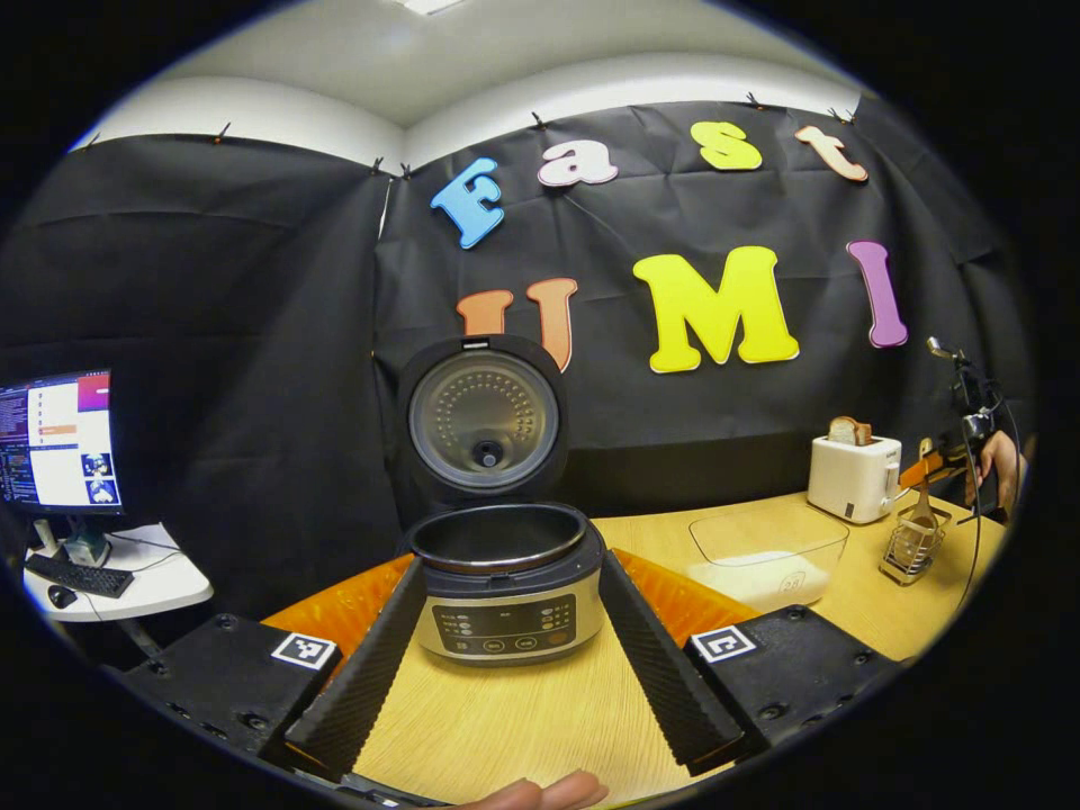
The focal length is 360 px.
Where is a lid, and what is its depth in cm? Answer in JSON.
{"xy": [479, 392], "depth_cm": 42.3}
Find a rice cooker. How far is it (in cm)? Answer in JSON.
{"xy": [524, 564], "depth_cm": 26.6}
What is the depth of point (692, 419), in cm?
66.6
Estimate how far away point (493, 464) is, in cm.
43.6
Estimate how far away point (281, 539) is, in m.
0.676
